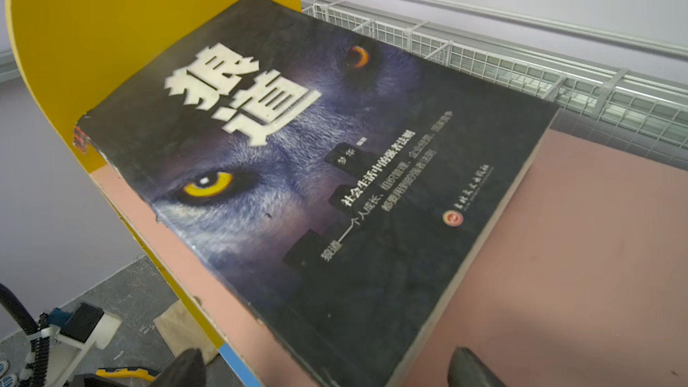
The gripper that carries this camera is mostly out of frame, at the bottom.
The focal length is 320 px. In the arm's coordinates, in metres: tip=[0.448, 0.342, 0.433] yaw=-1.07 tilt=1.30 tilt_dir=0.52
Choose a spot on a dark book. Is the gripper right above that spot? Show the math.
Dark book: pixel (330, 163)
Going straight down, the gripper lands at: (320, 367)
Gap right in the image ~ 0.006 m
Gap up in the image ~ 0.070 m
Image right, in the arm's axes = (cos(yaw), sin(yaw)) = (cos(-1.07), sin(-1.07)) = (0.480, -0.877)
Image up, in the arm's axes = (-sin(yaw), cos(yaw)) = (0.877, 0.480)
Move = gap right * image right + gap up * image up = 0.006 * (0.480, -0.877) + 0.070 * (0.877, 0.480) = (0.064, 0.028) m
Target = tip + move = (0.448, 0.342) + (0.064, 0.028) = (0.512, 0.370) m
Length of the move = sqrt(0.064**2 + 0.028**2) = 0.070 m
Lined up (within 0.02 m)? 0.070 >= 0.02, so no
